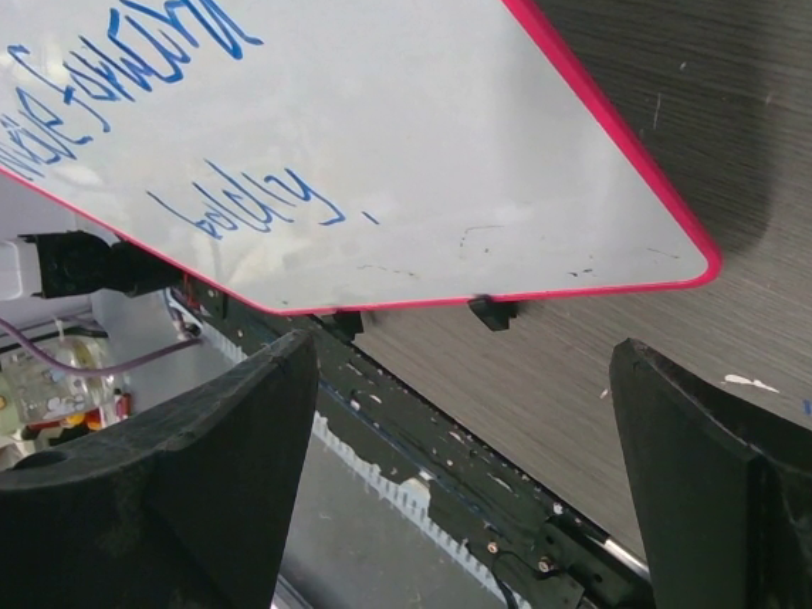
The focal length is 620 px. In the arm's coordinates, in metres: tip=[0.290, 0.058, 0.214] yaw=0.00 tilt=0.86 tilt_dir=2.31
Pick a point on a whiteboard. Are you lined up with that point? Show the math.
Whiteboard: pixel (300, 98)
Where the gripper would land if lowered vertically: (682, 242)
Gap right in the image ≈ -0.126 m
Gap up in the image ≈ 0.060 m
Image right, in the arm's axes = (cos(yaw), sin(yaw)) = (cos(0.00), sin(0.00)) = (1.000, 0.000)
Image up, in the arm's axes = (-sin(yaw), cos(yaw)) = (0.000, 1.000)
Move = gap right × image right + gap up × image up = -0.126 × (1.000, 0.000) + 0.060 × (0.000, 1.000) = (-0.126, 0.060) m
New position = tip + move = (0.290, 0.058) + (-0.126, 0.060) = (0.164, 0.118) m
Distance to move = √((-0.126)² + 0.060²) = 0.140 m
Lined up (within 0.02 m)? 0.140 ≥ 0.02, so no
